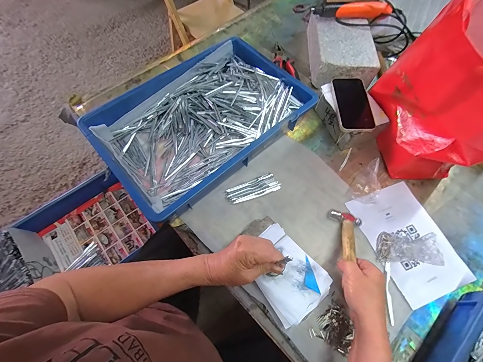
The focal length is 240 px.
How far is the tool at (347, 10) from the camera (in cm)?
63.6
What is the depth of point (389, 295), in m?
0.424
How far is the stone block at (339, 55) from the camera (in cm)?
65.1
